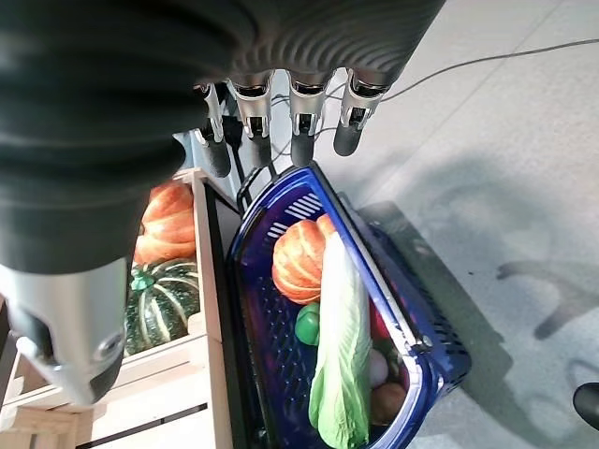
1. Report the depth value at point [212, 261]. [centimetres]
59.6 cm
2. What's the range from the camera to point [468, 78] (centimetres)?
74.1 cm
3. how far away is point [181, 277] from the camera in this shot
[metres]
0.567 m
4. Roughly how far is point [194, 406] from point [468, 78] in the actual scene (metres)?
0.969 m
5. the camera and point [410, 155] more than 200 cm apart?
No
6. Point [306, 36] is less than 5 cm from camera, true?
No
